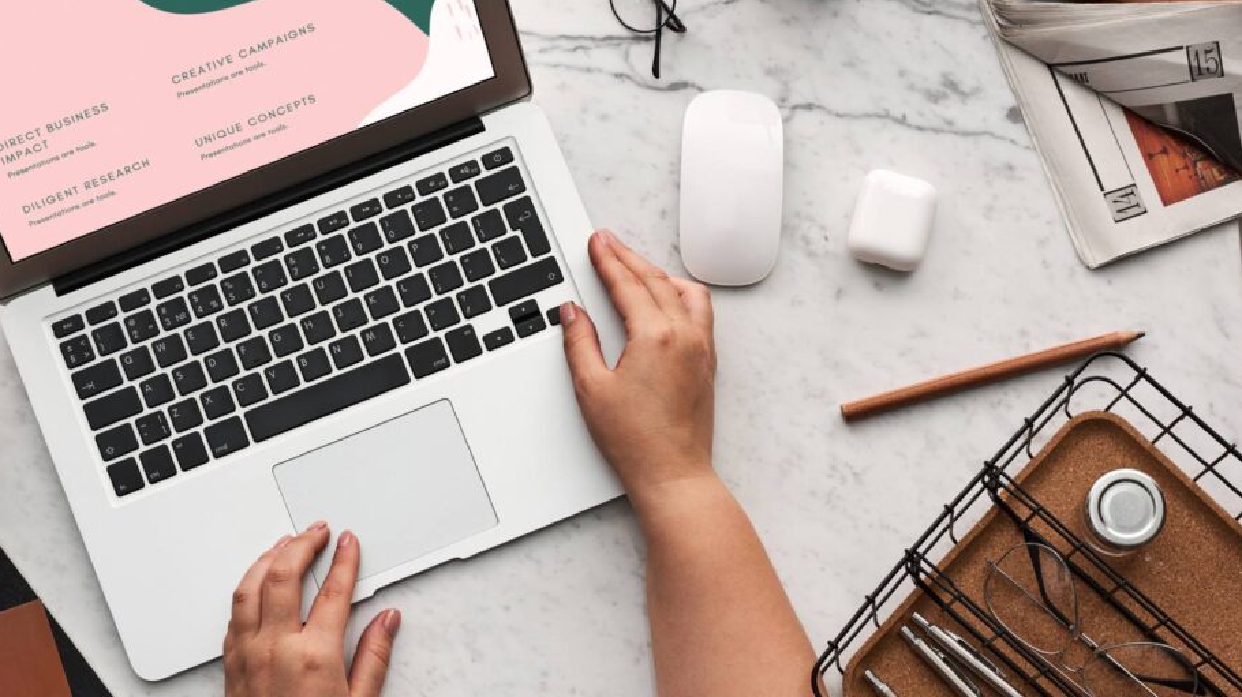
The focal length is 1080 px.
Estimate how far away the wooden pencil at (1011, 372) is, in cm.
86.8
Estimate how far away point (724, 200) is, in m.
0.868
